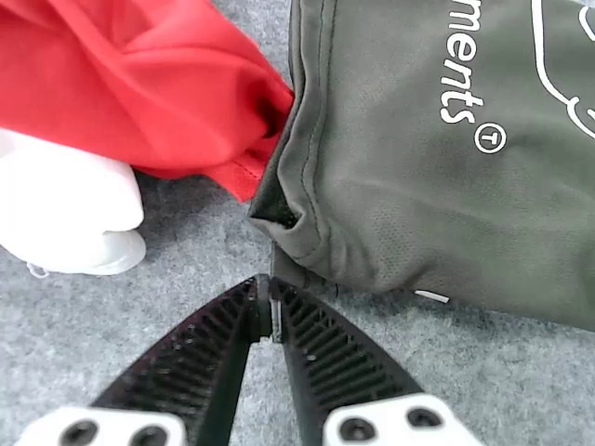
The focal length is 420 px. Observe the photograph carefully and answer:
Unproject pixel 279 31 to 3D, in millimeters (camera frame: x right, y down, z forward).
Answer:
(-3, -86, 196)

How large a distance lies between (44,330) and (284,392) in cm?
9.2

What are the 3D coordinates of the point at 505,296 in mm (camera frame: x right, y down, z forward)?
(75, 27, 146)

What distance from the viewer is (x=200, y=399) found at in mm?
81

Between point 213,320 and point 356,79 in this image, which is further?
point 356,79

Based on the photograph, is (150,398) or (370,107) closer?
(150,398)

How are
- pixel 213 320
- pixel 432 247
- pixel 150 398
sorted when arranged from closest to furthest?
pixel 150 398, pixel 213 320, pixel 432 247

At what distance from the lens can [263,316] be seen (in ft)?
0.39

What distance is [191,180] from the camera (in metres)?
0.17

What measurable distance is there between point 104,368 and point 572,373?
0.597ft

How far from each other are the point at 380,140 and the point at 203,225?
7.7cm

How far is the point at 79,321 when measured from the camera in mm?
159

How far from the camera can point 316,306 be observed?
113 millimetres

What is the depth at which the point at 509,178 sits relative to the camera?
6.07 inches

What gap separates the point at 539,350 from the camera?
0.559 feet

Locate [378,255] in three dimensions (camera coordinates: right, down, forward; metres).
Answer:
(0.031, 0.013, 0.145)

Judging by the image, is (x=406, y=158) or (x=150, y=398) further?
(x=406, y=158)

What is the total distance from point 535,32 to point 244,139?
13.0cm

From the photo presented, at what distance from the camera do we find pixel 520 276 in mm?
146

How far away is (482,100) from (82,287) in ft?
0.56

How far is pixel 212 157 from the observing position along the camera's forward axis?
14.3cm

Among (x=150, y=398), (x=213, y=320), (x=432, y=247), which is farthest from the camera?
(x=432, y=247)

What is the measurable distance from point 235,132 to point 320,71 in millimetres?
48
